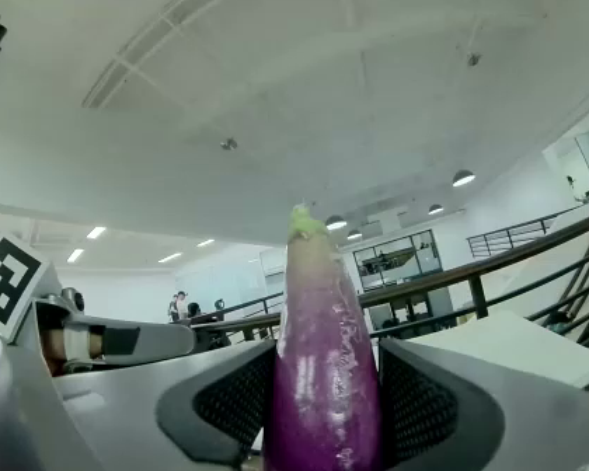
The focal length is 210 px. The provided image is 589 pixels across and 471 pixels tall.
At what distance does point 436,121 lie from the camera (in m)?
3.590

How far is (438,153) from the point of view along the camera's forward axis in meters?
4.630

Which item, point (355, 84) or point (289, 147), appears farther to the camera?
point (289, 147)

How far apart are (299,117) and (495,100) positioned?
4.156 metres

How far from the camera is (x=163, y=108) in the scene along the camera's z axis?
8.113 ft

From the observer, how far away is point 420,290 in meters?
0.956

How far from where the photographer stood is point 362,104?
10.465 ft

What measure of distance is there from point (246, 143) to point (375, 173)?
346.7cm

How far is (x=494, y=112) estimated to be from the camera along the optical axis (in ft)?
10.047

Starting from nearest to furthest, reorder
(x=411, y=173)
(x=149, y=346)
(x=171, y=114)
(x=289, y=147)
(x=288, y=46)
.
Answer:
(x=149, y=346) → (x=288, y=46) → (x=171, y=114) → (x=289, y=147) → (x=411, y=173)

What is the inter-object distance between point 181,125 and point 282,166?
2.061 metres

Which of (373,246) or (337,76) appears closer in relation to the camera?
(337,76)

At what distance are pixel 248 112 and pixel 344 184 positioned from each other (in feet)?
10.788

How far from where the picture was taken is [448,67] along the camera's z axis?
237.7cm

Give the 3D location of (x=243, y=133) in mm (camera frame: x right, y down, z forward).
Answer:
(-866, -1643, 3301)

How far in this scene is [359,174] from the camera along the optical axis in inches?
205.81

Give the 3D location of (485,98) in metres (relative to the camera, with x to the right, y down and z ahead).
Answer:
(3.753, -2.889, 2.800)

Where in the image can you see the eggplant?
[321,432]
